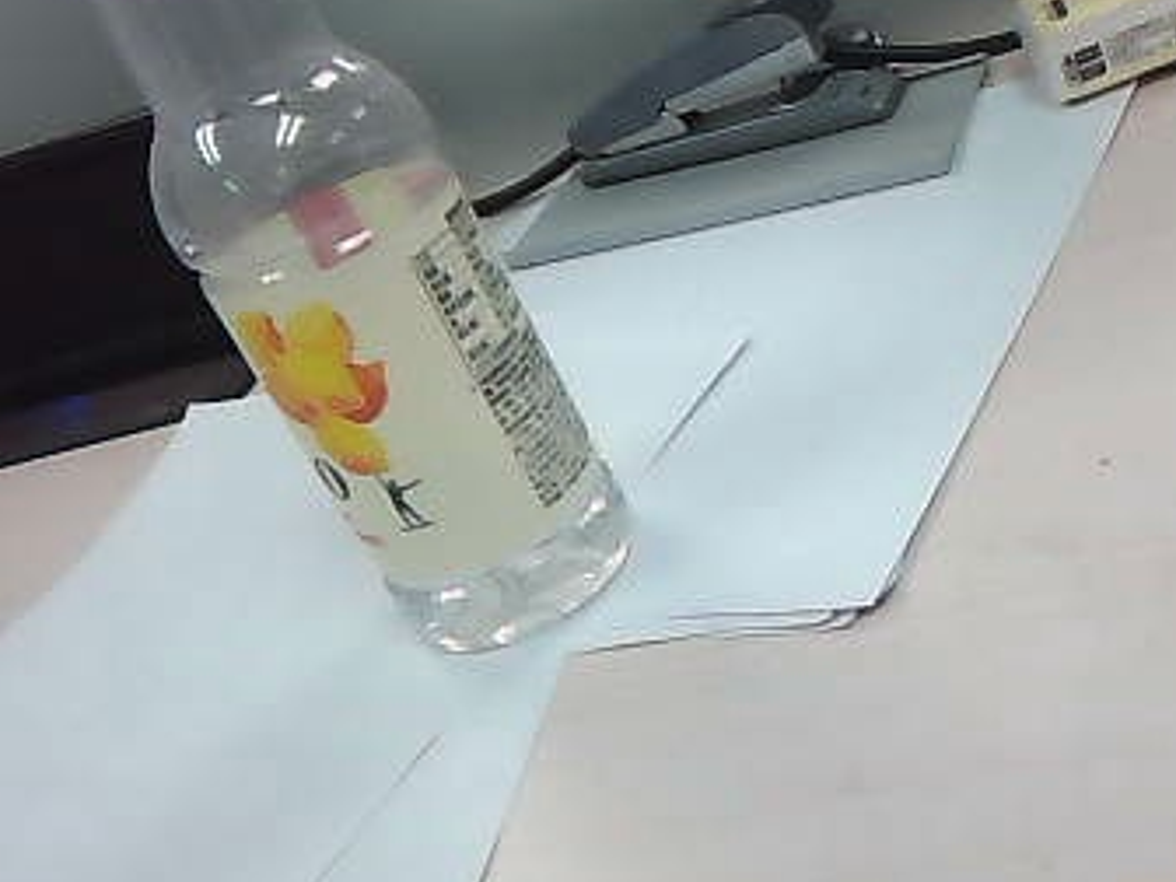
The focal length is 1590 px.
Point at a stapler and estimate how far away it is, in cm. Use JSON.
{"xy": [754, 85], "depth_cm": 61.3}
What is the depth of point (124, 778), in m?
0.416
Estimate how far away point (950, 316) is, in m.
0.462
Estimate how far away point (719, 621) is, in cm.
38.0
